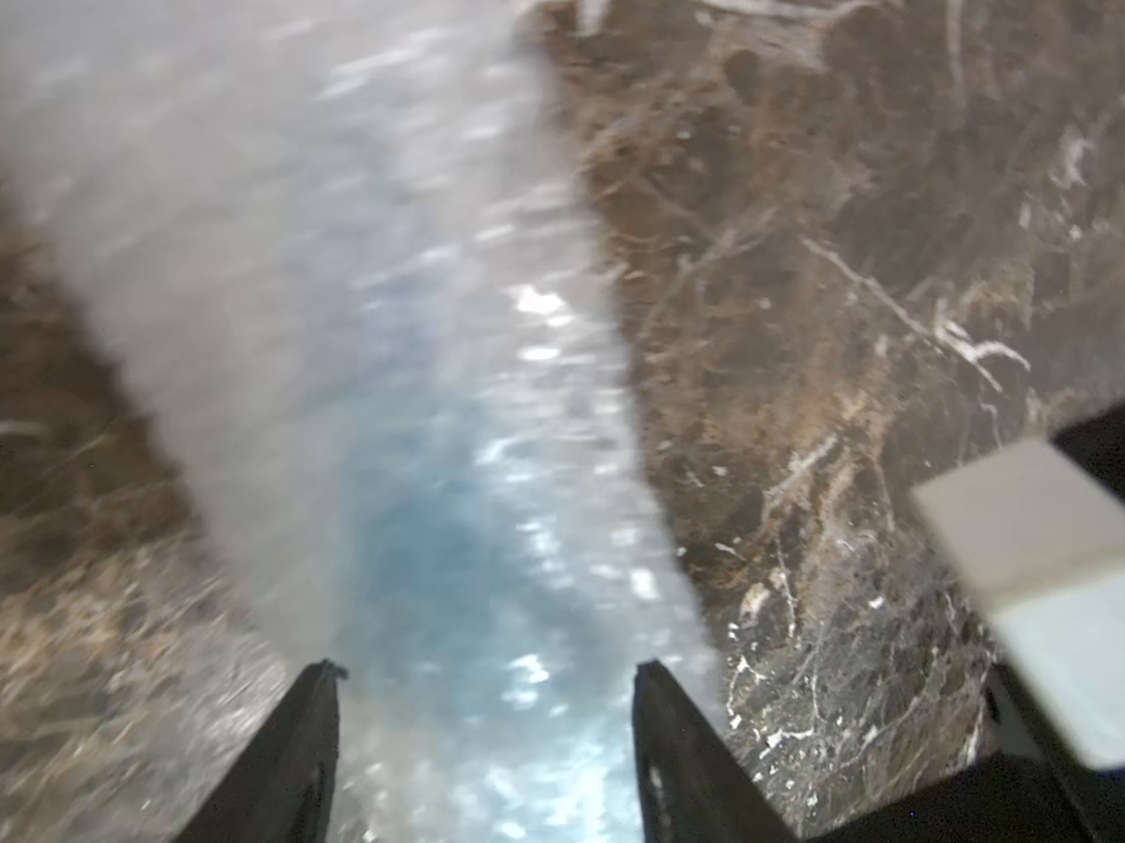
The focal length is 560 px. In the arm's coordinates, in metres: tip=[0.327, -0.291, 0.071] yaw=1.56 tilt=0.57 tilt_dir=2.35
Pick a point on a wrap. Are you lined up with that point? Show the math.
Wrap: pixel (435, 538)
Going straight down, the gripper lands at: (393, 568)
Offset right in the picture ≈ 0.012 m
Offset up in the picture ≈ 0.006 m
Picture right, in the arm's axes = (cos(yaw), sin(yaw)) = (cos(1.56), sin(1.56)) = (0.011, 1.000)
Picture up, in the arm's axes = (-sin(yaw), cos(yaw)) = (-1.000, 0.011)
Move = offset right × picture right + offset up × picture up = 0.012 × (0.011, 1.000) + 0.006 × (-1.000, 0.011) = (-0.006, 0.012) m
Target = tip + move = (0.327, -0.291) + (-0.006, 0.012) = (0.321, -0.279) m
Length of the move = √((-0.006)² + 0.012²) = 0.013 m
Lined up (within 0.02 m)? 0.013 < 0.02, so yes
